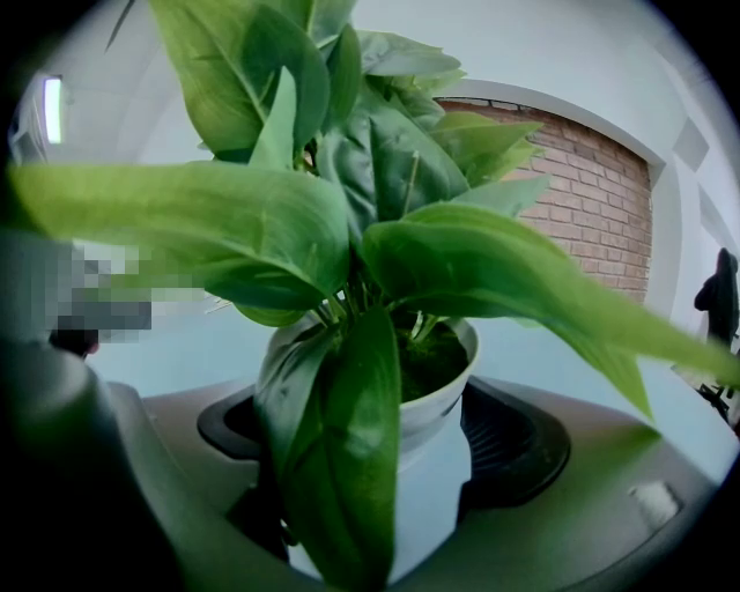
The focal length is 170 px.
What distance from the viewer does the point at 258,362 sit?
7.68 inches

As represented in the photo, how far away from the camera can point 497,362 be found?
171 mm

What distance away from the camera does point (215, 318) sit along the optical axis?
1.098 feet

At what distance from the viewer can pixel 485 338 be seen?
22.4cm

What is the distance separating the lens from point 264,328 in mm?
289

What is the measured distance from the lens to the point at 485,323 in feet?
0.869

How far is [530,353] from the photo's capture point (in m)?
0.174

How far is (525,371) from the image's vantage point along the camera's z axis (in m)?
0.147
